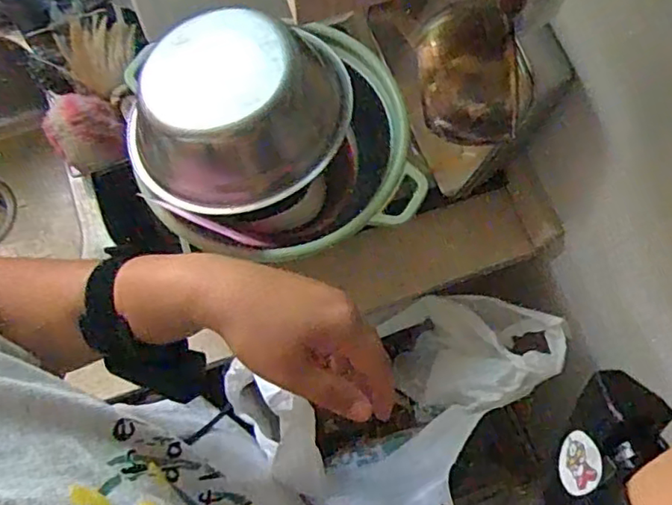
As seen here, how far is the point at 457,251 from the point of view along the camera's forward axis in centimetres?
62.7

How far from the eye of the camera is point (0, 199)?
0.861 m

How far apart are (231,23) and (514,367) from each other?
37.3 cm

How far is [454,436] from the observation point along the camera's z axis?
55.4 centimetres

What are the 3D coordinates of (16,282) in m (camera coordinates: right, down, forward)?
(-0.200, 0.019, 0.375)

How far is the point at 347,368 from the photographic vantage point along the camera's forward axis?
354 millimetres

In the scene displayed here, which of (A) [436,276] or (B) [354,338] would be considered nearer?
(B) [354,338]

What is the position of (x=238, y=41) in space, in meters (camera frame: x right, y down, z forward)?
(-0.074, -0.161, 0.455)

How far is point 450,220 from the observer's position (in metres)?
0.630

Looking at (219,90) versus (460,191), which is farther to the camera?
(460,191)

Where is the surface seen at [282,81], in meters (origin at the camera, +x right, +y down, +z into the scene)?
(-0.040, -0.127, 0.445)

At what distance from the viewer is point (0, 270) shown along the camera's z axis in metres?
0.378

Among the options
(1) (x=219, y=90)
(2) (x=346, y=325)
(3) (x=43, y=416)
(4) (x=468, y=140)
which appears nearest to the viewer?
(3) (x=43, y=416)

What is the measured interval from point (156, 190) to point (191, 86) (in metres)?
0.090

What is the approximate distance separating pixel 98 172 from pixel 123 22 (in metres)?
0.169

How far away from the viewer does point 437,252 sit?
2.073 feet

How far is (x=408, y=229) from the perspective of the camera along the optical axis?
0.641 meters

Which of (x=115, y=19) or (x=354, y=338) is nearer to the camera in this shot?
(x=354, y=338)

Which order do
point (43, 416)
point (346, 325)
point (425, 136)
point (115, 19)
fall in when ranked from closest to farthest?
point (43, 416) → point (346, 325) → point (425, 136) → point (115, 19)

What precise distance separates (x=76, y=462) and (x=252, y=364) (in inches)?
4.20

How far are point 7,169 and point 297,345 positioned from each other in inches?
27.14

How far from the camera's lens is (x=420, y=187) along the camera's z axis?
1.634 feet

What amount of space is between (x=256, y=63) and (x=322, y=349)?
0.227m
